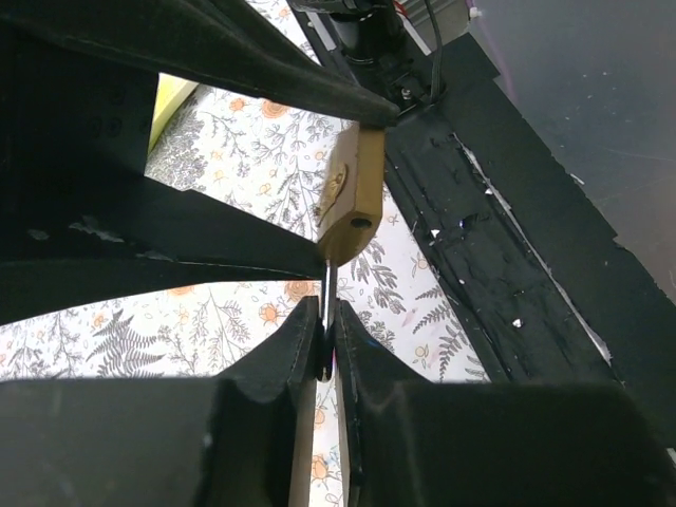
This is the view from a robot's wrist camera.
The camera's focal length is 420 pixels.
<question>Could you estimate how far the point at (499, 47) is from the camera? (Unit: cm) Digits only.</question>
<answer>39.1</answer>
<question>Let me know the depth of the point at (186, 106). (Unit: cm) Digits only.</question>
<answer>52.7</answer>
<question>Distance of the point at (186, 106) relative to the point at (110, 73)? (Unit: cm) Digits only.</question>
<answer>45.0</answer>
